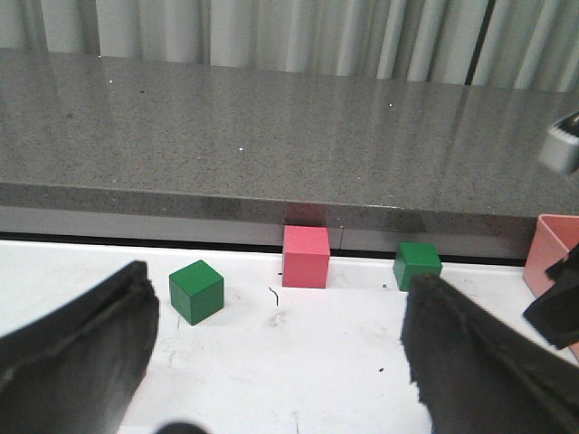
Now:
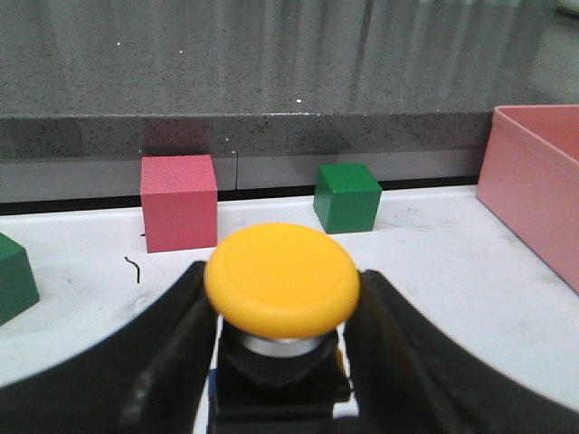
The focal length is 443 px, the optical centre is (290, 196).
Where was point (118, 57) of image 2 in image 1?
[271, 150]
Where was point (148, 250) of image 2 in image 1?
[283, 285]
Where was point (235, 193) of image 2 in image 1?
[339, 252]
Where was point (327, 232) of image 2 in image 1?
[400, 289]
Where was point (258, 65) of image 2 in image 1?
[364, 160]
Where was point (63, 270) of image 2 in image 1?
[235, 291]
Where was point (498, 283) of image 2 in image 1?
hidden
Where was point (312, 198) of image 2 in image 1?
[393, 262]
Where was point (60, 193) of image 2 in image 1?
[231, 240]
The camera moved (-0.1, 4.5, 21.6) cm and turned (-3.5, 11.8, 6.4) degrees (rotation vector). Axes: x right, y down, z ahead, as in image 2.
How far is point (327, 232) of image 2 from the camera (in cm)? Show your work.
Same point in image 1: (400, 289)
Lens distortion: small
With the camera's turn undone = (400, 289) rotated by (3.5, -11.8, -6.4) degrees = (314, 251)
Disparity in y = 251 - 232 = 19 px
Pixels from centre = 251 - 196 = 55 px
Depth = (focal length * move down - pixels from centre * move ahead) / disparity = (443 * 4.5 - 55 * 21.6) / 19 = (1993.5 - 1188) / 19 = 805.5 / 19 = 42.4 cm
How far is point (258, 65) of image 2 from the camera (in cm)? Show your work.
Same point in image 1: (364, 160)
Lens distortion: small
With the camera's turn undone = (364, 160) rotated by (3.5, -11.8, -6.4) degrees = (266, 130)
Disparity in y = 130 - 65 = 65 px
Pixels from centre = 130 - 196 = -66 px
Depth = (focal length * move down - pixels from centre * move ahead) / disparity = (443 * 4.5 - (-66) * 21.6) / 65 = (1993.5 - (-1425.6)) / 65 = 3419.1 / 65 = 52.6 cm
